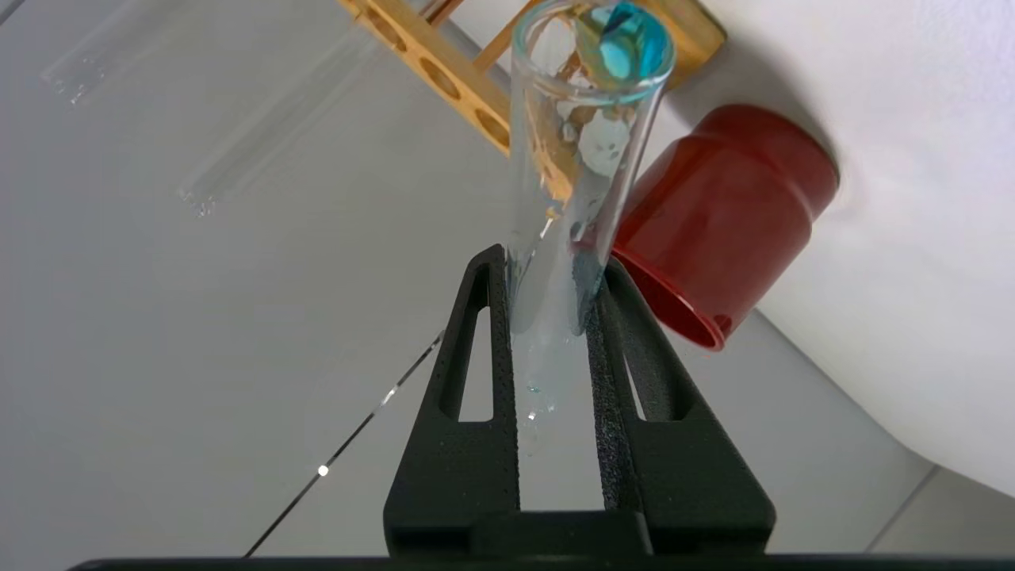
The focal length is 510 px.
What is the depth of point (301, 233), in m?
0.416
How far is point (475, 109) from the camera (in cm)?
20.8
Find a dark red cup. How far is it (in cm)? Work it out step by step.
Location: (731, 195)
Endpoints: (654, 163), (785, 268)
Apparent size = sqrt((785 - 654)**2 + (268 - 163)**2) = 168 px
Physical size ~ 7.4 cm
Distance from the camera = focal length * physical size / apparent size = 510 * 7.4 / 168 = 22.5 cm
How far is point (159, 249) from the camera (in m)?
0.409
